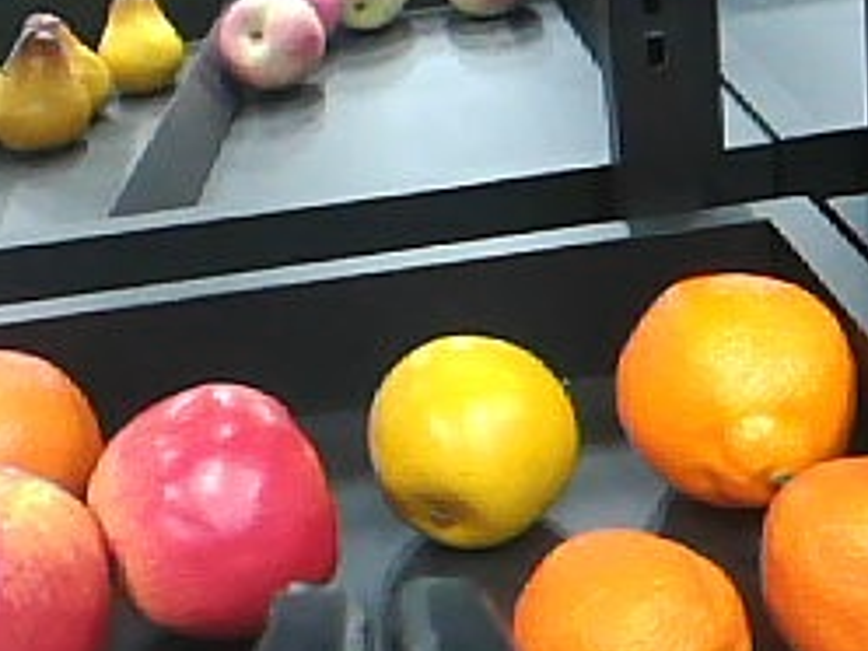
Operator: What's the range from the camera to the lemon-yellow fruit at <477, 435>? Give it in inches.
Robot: About 25.3 in.
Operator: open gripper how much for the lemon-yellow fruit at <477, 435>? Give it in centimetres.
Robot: About 8.0 cm.
